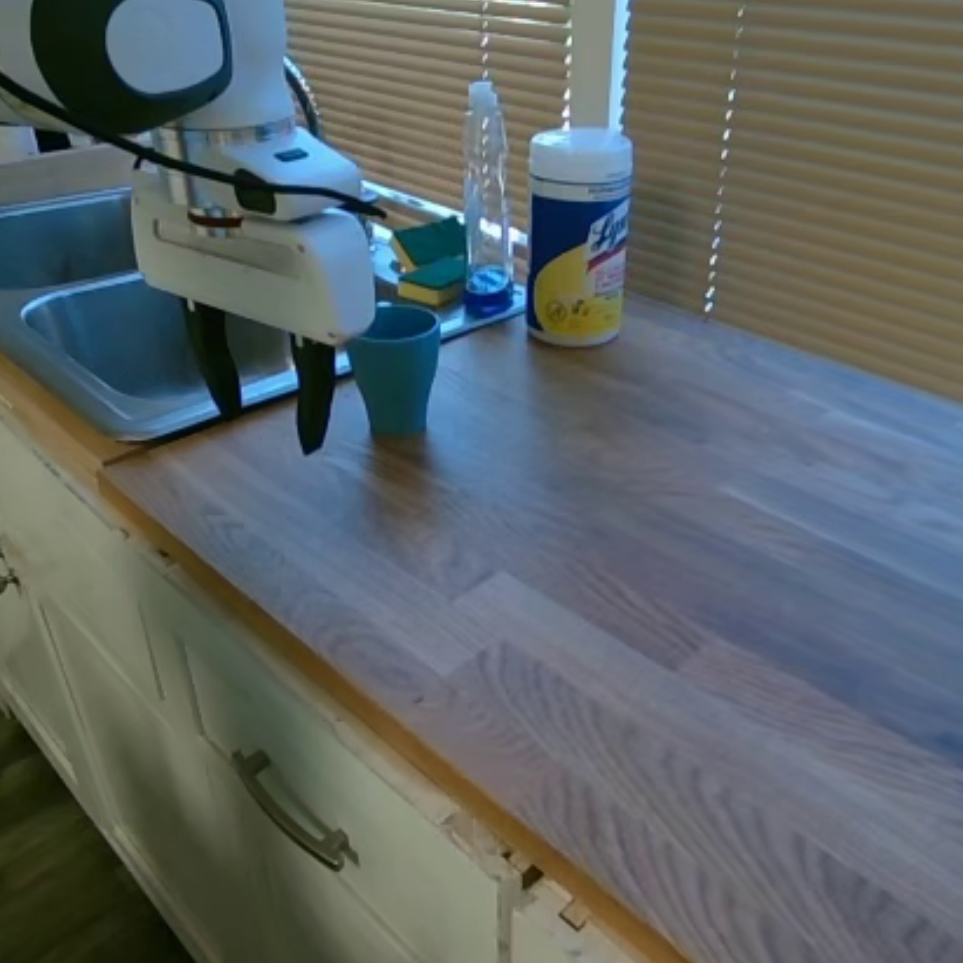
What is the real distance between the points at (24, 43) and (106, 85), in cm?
3.8
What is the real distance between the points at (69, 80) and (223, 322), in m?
0.241
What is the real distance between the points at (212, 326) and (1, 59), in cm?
23.5
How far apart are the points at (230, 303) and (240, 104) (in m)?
0.134
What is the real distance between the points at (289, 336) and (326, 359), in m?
0.029
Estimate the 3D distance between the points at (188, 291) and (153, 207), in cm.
5.8
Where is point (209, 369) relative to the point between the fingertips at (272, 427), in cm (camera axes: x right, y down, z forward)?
-4.5, -4.2, -0.5
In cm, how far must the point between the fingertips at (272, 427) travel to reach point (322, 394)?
6.8
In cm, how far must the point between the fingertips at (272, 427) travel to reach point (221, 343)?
7.0
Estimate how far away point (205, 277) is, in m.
0.621
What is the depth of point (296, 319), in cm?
58.4
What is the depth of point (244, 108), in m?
0.533
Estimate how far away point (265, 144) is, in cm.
54.6
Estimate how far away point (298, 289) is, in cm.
57.1
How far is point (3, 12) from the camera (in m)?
0.433
